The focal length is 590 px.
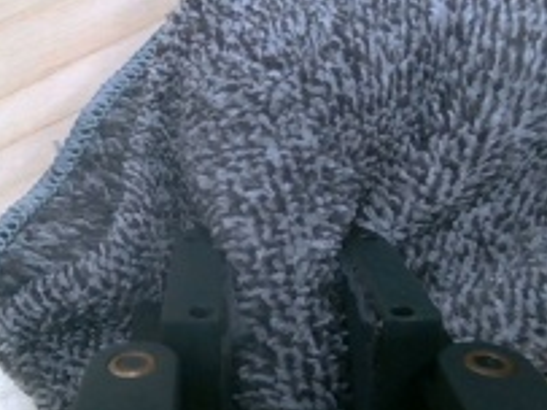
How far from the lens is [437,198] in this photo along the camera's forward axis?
3.69 inches

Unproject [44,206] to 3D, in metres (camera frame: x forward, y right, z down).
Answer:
(0.096, -0.039, 0.000)

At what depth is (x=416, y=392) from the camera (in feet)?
0.240

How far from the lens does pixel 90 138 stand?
9.9 cm

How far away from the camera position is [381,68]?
0.313ft

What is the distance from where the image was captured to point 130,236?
0.093m

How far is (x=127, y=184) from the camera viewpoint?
0.096 metres

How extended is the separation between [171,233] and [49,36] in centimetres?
7.1

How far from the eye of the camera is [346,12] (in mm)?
98

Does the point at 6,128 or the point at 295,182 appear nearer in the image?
the point at 295,182

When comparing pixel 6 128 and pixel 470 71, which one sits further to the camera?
pixel 6 128

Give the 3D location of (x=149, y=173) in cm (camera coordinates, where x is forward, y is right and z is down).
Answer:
(9.6, -2.1, -0.5)

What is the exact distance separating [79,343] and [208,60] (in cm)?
5.1

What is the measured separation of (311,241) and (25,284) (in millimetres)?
48

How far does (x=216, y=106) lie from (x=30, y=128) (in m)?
0.059

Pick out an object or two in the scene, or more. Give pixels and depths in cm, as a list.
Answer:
- cloth (402, 125): 9.5 cm

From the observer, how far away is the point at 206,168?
9.0 centimetres
